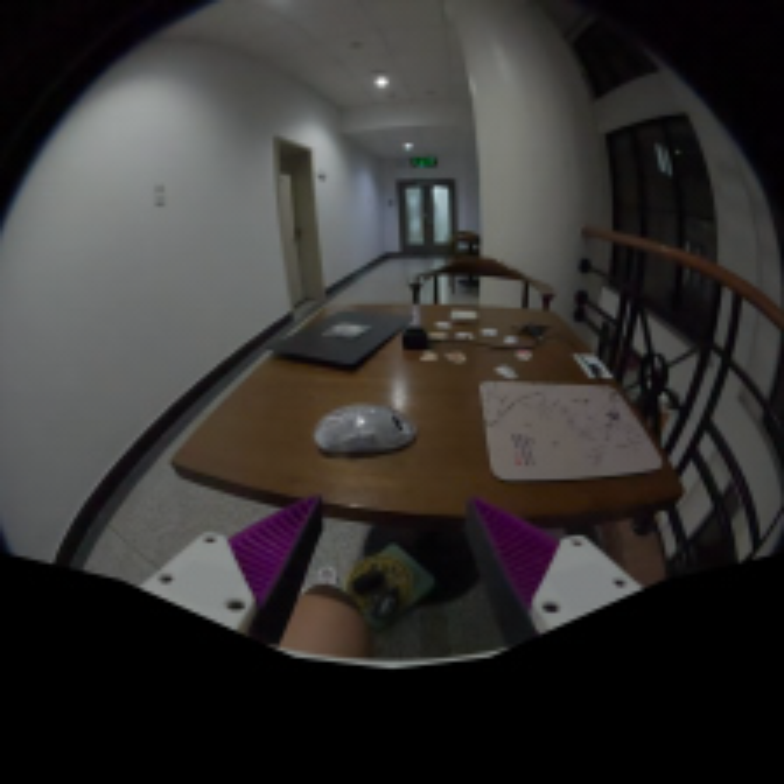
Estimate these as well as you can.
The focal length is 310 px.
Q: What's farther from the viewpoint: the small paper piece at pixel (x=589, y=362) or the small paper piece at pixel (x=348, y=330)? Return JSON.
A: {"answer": "small paper piece at pixel (x=348, y=330)"}
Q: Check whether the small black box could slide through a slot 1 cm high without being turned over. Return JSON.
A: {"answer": false}
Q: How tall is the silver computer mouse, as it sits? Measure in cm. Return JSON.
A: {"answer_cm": 2.7}
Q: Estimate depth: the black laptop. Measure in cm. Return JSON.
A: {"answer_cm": 66.8}
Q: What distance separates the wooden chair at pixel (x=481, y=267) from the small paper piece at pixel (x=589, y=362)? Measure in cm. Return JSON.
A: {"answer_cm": 107.2}
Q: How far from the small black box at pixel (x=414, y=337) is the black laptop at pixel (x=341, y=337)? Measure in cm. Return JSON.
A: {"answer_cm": 16.9}
